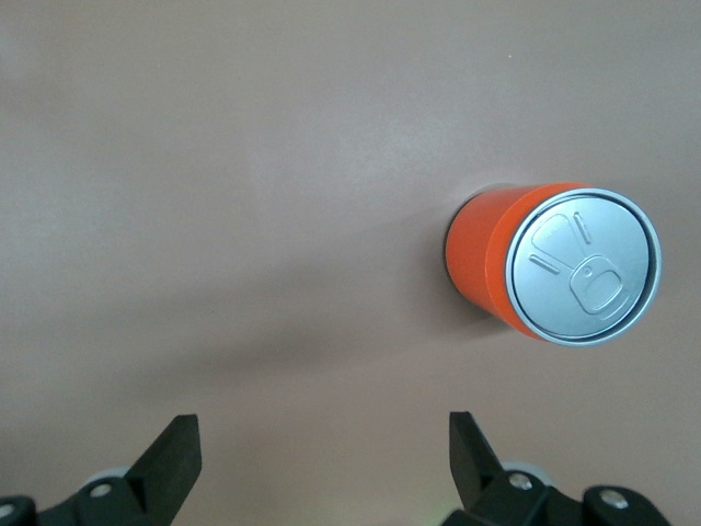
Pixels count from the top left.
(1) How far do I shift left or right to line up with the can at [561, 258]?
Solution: 22.8 centimeters right
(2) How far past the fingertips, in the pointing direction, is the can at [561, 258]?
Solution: 27.5 centimeters
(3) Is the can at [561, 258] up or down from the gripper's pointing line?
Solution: up
